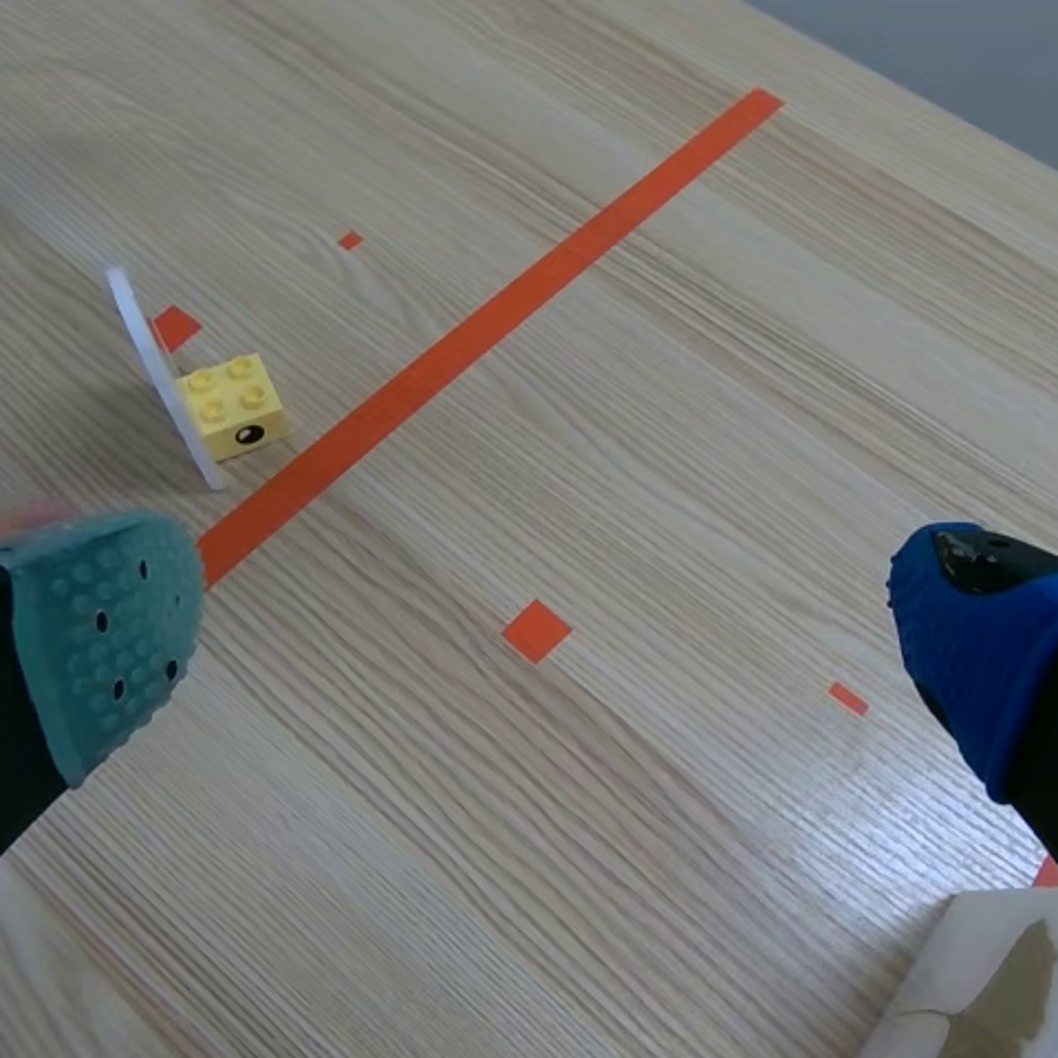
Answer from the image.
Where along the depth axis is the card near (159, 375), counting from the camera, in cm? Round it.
approximately 32 centimetres
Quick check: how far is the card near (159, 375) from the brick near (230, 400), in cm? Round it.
approximately 3 centimetres
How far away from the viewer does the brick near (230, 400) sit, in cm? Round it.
approximately 34 centimetres
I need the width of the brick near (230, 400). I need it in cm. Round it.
approximately 3 centimetres
